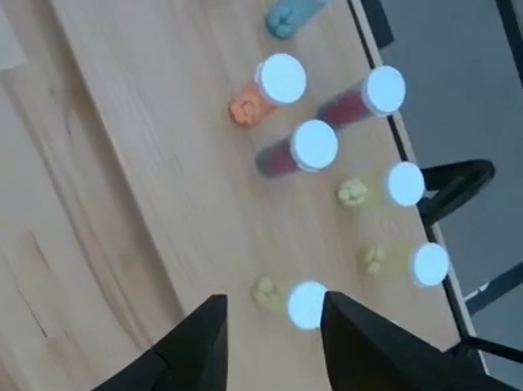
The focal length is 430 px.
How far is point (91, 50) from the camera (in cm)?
25.3
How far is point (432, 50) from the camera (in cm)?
144.4
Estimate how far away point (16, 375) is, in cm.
28.3
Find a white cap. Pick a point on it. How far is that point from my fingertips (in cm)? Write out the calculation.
Where the fingertips would meet: at (276, 311), depth ~ 10.9 cm
White cap: at (279, 73), depth ~ 22.5 cm
Forward = object depth - fingertip depth = 22.5 - 10.9 = 11.6 cm
Right of the fingertips ~ 1.3 cm
Down from the fingertips ~ -10.6 cm
Straight-line distance = sqrt(forward**2 + right**2 + down**2) = sqrt(11.6**2 + 1.3**2 + (-10.6)**2) = 15.8 cm
